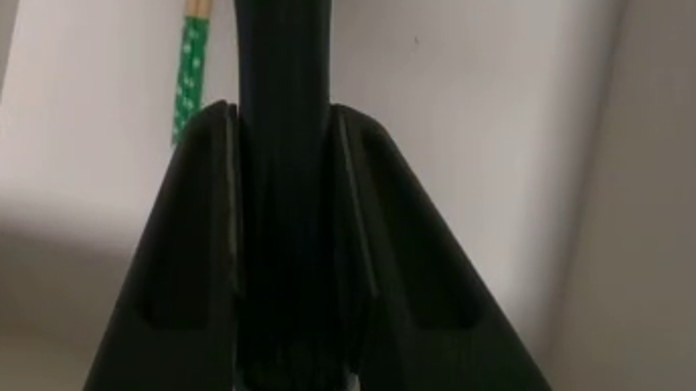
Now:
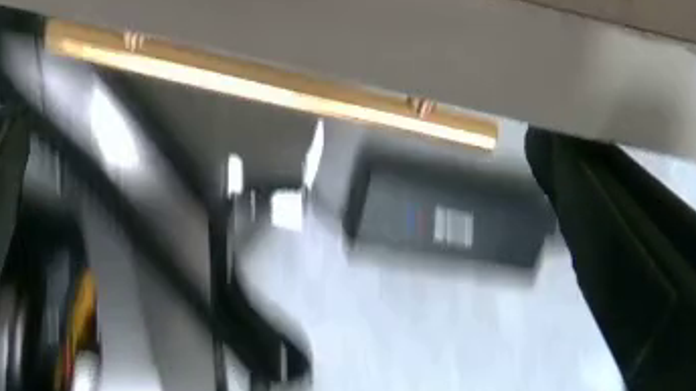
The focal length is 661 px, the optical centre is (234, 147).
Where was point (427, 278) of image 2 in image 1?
out of view
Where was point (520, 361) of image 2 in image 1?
out of view
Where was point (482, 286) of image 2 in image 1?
out of view
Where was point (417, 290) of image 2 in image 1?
out of view
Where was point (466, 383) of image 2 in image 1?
out of view
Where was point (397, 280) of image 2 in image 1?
out of view
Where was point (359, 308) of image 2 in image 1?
out of view
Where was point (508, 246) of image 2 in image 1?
out of view
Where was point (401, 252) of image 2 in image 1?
out of view
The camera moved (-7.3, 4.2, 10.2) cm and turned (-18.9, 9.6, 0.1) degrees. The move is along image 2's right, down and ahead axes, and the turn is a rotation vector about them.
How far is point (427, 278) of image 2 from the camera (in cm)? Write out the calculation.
Match in image 1: out of view, so can't triangulate
Depth by eye ≈ 81.1 cm
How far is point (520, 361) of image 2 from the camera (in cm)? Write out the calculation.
Match in image 1: out of view, so can't triangulate
Depth by eye ≈ 85.5 cm
